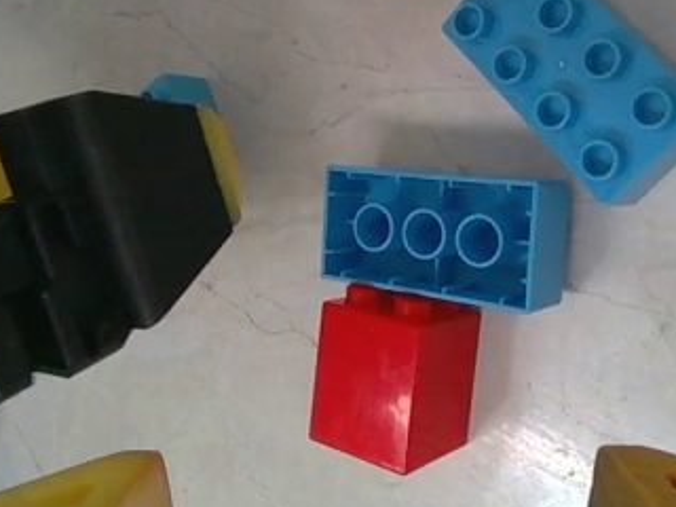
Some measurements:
**Question:** Spin the picture half a turn in its own plane. Which side of the blue lego at (577, 72) is the red block at (396, 349) on then, left or right?
**Answer:** right

**Question:** Which side of the red block at (396, 349) needs a block so the blue lego at (577, 72) can't slide sideways into it, right or left, from the camera's view?
**Answer:** right

**Question:** In a Cartesian frame with y pointing up over the image, would subtracting the y of the blue lego at (577, 72) from the y of the red block at (396, 349) give a negative or positive number?
**Answer:** negative

